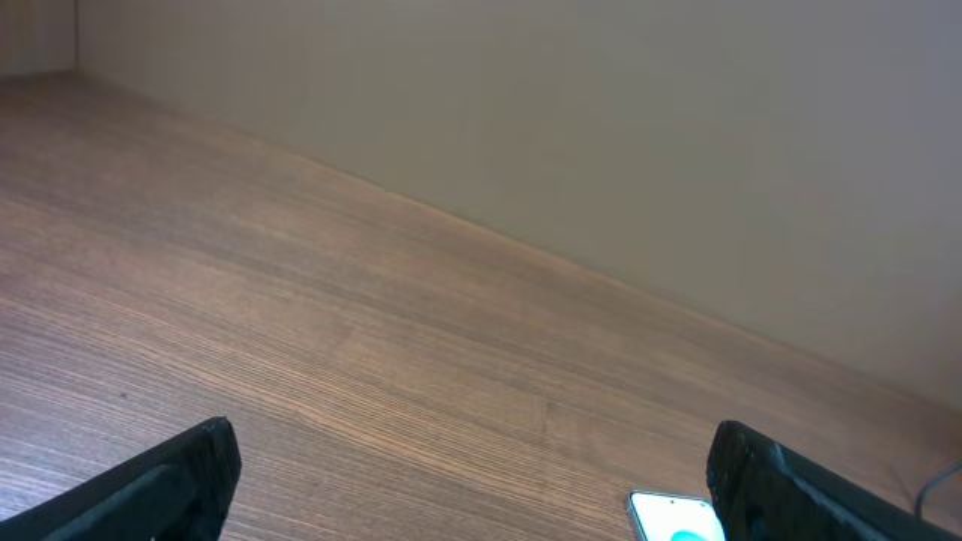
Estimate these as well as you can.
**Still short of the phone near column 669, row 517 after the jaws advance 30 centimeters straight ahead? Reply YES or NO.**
NO

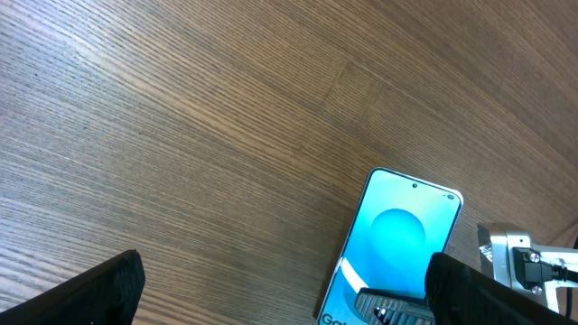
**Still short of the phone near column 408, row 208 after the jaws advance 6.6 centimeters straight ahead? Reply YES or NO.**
YES

